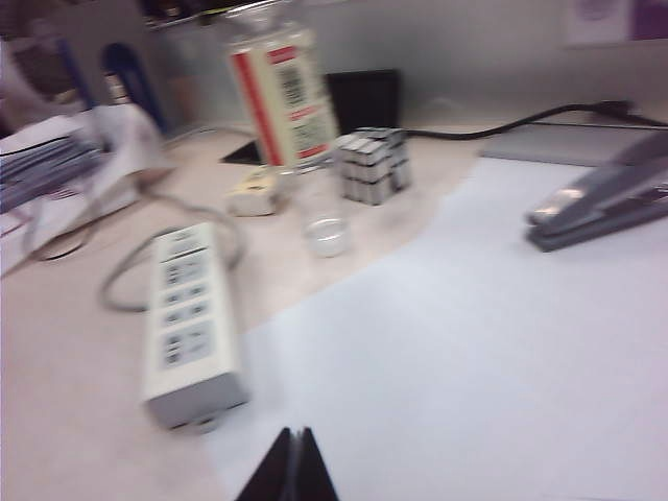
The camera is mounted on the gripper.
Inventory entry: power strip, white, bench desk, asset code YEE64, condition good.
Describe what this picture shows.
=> A blurry view of a desk with a white power strip, a cube puzzle, a clear container with a red and cream label, a dark stapler-like tool and a large white sheet, with a dark pointed gripper tip at the bottom edge.
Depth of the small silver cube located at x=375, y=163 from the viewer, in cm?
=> Roughly 46.1 cm
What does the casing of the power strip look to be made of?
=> White plastic
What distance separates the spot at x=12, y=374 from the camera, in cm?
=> Roughly 37.5 cm
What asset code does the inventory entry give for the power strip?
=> YEE64
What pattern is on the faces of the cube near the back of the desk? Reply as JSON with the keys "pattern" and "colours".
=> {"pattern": "grid of squares", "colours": ["white or silver", "black"]}
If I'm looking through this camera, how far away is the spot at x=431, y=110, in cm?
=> Roughly 63.4 cm
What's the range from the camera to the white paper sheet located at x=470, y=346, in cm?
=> Roughly 29.5 cm
